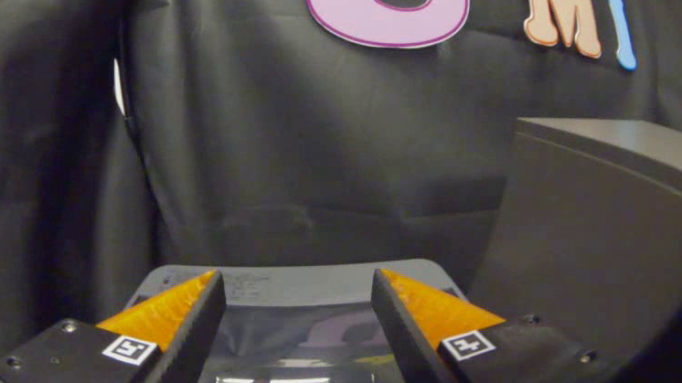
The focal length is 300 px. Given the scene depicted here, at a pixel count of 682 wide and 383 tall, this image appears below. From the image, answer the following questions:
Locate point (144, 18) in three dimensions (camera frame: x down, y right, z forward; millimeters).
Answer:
(-236, -235, 246)

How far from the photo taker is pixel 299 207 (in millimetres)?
374

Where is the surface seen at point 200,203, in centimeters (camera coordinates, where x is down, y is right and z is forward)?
(2.1, -17.8, 35.3)

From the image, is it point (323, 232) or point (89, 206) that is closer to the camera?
point (89, 206)

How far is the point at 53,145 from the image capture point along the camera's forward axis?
0.634 ft

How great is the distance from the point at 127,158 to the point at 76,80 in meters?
0.134

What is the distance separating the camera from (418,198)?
395 millimetres

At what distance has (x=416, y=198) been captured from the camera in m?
0.395

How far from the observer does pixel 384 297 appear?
0.137 m

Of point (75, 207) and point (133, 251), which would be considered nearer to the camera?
point (75, 207)

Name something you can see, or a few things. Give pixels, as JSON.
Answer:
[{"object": "cabinet", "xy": [591, 228]}, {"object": "washing machine lid", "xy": [299, 365]}]

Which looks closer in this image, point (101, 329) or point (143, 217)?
point (101, 329)

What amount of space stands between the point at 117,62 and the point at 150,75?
0.195ft

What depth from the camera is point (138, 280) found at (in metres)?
0.321

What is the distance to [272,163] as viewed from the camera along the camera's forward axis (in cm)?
34.9

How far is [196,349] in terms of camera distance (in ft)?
0.299

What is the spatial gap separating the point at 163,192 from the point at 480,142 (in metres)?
0.429

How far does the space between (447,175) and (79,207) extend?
461 mm
